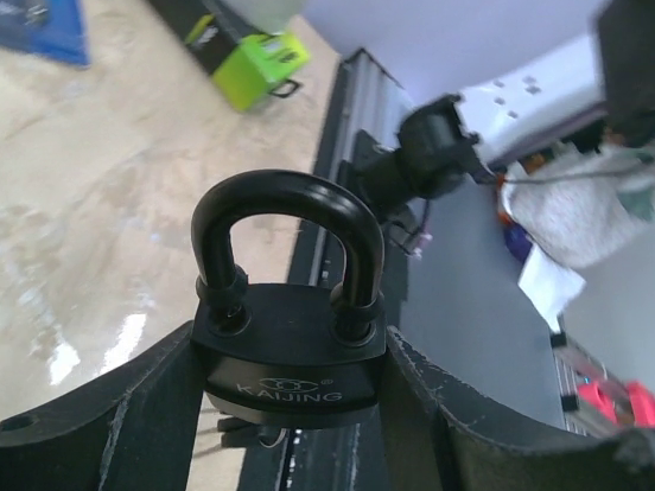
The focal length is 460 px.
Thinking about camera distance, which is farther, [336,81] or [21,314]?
[336,81]

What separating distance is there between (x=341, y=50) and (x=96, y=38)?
439 millimetres

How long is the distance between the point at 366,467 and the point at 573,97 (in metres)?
0.380

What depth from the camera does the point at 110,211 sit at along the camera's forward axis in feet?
1.077

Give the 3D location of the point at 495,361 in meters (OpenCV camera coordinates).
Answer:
(0.229, 0.158, 0.631)

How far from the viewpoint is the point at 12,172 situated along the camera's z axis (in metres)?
0.290

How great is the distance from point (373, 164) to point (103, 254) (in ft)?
1.067

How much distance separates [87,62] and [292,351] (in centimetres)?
35.0

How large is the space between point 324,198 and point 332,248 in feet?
1.286

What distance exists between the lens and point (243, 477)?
31.8 cm

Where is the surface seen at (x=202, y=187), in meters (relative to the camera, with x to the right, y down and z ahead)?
(-0.108, -0.049, 0.398)

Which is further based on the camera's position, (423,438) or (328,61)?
(328,61)

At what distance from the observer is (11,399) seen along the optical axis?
242 millimetres

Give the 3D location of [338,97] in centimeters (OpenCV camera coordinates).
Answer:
(1.5, -20.0, 63.2)

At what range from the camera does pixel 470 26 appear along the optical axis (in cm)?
69.1

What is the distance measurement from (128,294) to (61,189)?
0.085 m

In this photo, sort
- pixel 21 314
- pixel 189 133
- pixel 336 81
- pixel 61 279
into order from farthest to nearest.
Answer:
pixel 336 81 > pixel 189 133 > pixel 61 279 > pixel 21 314

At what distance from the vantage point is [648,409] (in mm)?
882

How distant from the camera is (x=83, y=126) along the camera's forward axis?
0.340m

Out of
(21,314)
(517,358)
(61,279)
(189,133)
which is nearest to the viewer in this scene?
(21,314)

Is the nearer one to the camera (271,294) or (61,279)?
(271,294)

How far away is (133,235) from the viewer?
33.3cm

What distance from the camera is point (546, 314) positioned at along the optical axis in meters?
0.834
